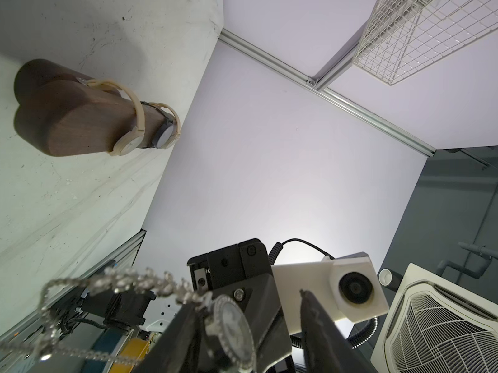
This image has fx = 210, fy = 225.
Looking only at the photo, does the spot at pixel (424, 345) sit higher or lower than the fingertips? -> In the photo, the spot at pixel (424, 345) appears lower than the fingertips.
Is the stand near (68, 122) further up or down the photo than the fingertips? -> In the photo, the stand near (68, 122) appears further up.
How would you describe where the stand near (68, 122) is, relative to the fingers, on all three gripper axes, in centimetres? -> Looks like 12.1 cm to the left, 6.0 cm up and 7.5 cm forward.
